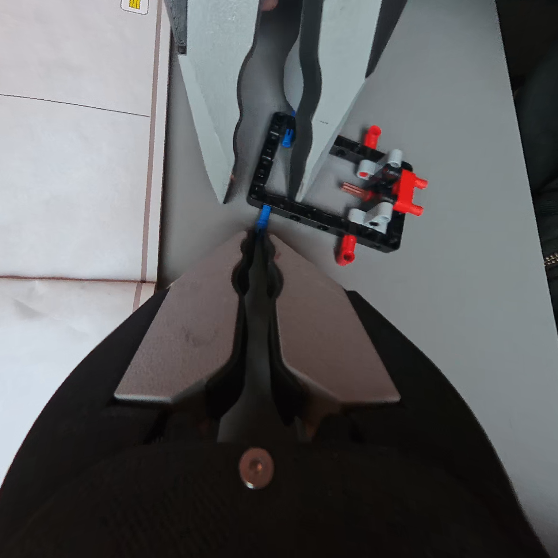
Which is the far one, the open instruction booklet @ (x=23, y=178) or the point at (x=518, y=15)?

The point at (x=518, y=15)

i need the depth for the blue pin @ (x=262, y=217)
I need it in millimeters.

149 millimetres

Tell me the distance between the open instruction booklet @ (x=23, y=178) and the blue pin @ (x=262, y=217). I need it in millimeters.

109 millimetres

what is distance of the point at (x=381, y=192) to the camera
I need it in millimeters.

161 millimetres

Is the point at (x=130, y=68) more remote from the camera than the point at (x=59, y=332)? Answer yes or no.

Yes

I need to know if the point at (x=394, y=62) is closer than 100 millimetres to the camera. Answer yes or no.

No

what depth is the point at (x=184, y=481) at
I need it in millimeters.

49 millimetres

